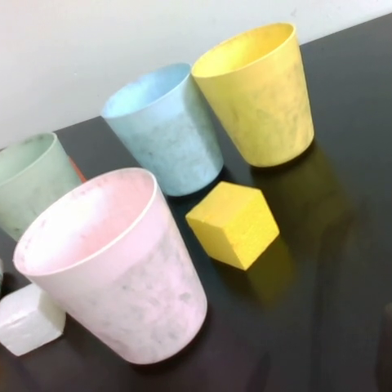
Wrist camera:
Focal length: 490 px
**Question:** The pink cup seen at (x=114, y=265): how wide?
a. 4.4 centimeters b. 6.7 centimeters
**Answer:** b

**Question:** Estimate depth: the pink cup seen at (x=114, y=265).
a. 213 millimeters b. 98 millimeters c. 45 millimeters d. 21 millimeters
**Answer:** a

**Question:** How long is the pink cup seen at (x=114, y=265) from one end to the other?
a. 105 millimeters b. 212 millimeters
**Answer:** a

